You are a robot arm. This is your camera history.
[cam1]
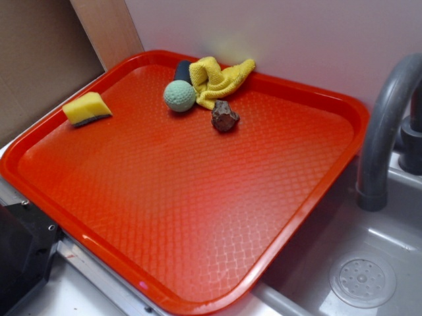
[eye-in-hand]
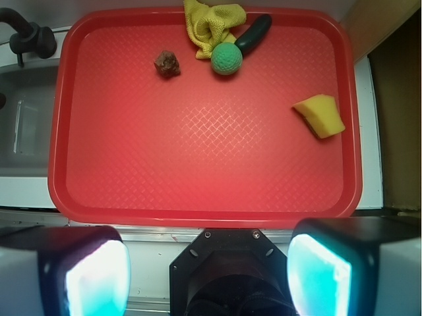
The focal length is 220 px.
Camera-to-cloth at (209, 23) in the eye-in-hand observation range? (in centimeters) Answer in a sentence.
The camera is separated from the cloth at (209, 23) in the eye-in-hand observation by 26 cm.
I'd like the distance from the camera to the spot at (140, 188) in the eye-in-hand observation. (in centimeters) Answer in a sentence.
The depth of the spot at (140, 188) in the eye-in-hand observation is 29 cm.
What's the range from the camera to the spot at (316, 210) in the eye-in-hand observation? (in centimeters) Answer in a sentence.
The image puts the spot at (316, 210) in the eye-in-hand observation at a depth of 28 cm.
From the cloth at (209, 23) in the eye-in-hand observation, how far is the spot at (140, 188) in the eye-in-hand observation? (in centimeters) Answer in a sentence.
The spot at (140, 188) in the eye-in-hand observation lies at a distance from the cloth at (209, 23) in the eye-in-hand observation of about 23 cm.
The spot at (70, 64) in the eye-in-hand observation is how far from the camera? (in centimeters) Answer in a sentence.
The image puts the spot at (70, 64) in the eye-in-hand observation at a depth of 31 cm.
